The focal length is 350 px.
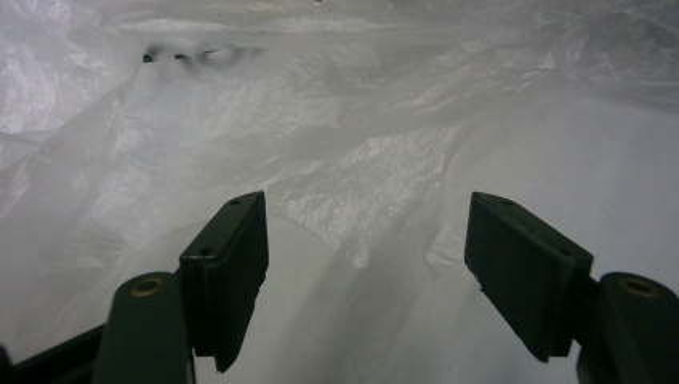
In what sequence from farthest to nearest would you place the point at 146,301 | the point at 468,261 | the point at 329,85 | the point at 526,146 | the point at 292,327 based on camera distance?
the point at 329,85
the point at 526,146
the point at 292,327
the point at 468,261
the point at 146,301

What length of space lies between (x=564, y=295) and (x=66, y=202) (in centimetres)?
19.8

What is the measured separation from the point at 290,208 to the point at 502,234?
0.294ft

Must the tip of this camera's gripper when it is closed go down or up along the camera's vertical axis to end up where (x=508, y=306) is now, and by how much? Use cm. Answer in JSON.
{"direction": "down", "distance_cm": 2.0}

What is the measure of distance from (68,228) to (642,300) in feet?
0.663

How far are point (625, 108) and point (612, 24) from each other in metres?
0.050

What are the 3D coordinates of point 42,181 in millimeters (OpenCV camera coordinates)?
(-146, -5, 170)

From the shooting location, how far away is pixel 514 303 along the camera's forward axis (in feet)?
0.264

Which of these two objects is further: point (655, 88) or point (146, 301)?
point (655, 88)

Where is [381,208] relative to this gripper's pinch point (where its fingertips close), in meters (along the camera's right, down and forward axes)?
(0.008, -0.001, 0.032)

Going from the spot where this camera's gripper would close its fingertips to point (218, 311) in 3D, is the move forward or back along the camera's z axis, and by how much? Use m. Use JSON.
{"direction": "back", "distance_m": 0.045}

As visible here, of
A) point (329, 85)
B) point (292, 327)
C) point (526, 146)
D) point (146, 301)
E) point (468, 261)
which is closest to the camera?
point (146, 301)

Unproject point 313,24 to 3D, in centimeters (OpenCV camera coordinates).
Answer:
(-1.4, -9.4, 19.3)

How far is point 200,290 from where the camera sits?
0.067 m

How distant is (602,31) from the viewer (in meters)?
0.170

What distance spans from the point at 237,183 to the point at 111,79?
0.348 ft

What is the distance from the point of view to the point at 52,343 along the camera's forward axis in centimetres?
13.6

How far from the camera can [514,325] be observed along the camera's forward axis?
0.266 feet

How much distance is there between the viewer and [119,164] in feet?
0.553

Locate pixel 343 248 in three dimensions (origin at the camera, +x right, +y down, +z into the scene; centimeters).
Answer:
(0.2, 2.3, 14.0)

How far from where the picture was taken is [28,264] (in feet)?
0.499

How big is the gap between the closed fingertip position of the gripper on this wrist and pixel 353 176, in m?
0.043

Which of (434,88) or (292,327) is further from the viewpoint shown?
(434,88)

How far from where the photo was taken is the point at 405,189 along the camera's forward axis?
148 millimetres

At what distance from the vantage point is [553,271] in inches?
2.69

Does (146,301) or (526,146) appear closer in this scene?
(146,301)
